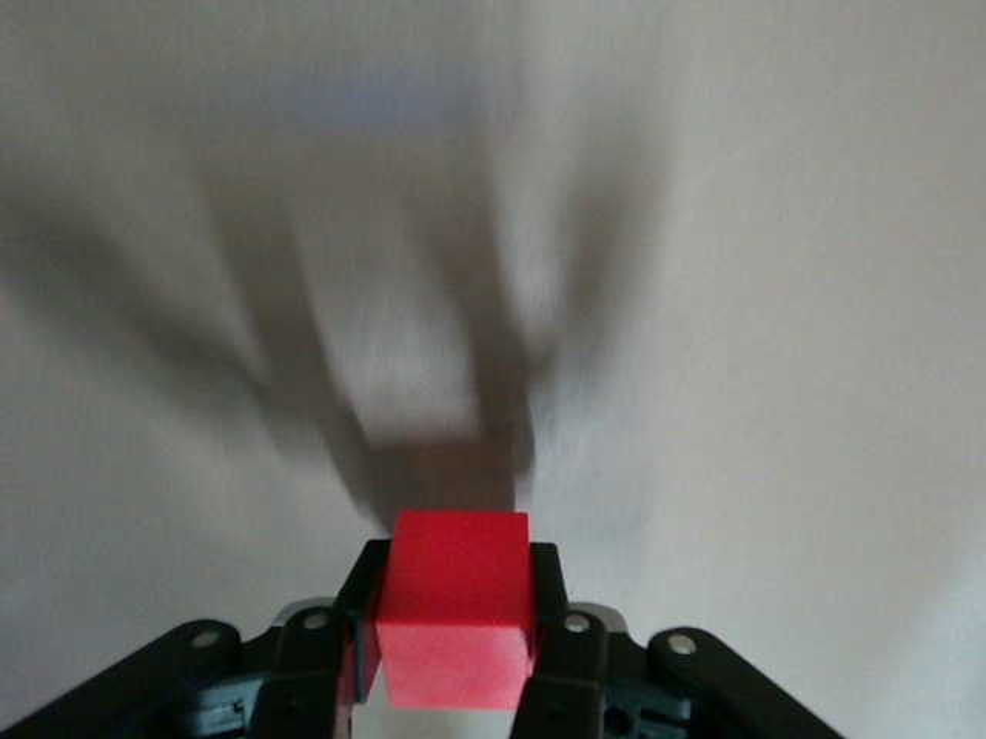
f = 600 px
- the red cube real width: 0.032 m
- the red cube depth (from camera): 0.127 m
